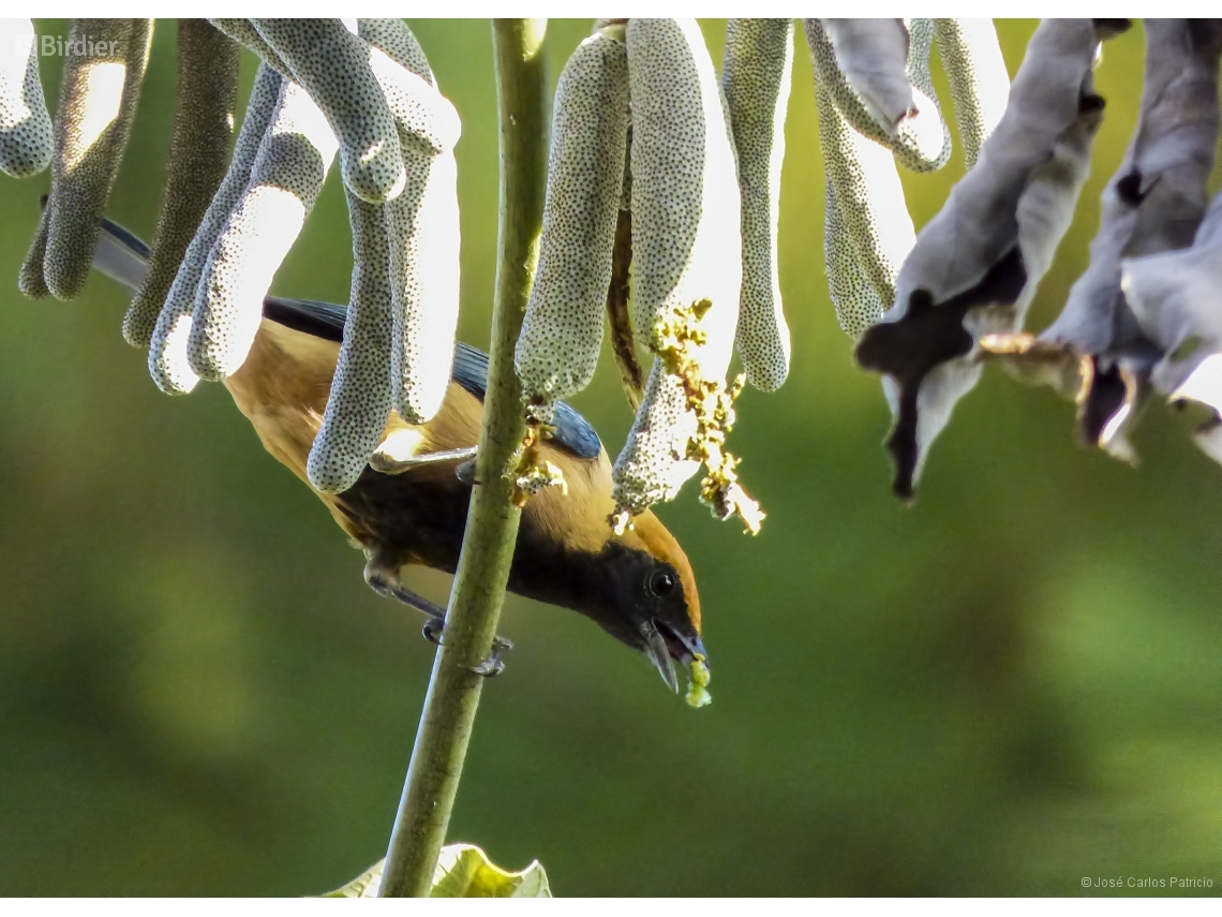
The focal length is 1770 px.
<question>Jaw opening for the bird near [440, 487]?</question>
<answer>4.4 cm</answer>
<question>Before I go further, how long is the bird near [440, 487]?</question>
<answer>12.6 cm</answer>
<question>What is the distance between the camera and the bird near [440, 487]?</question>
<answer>30.4 cm</answer>
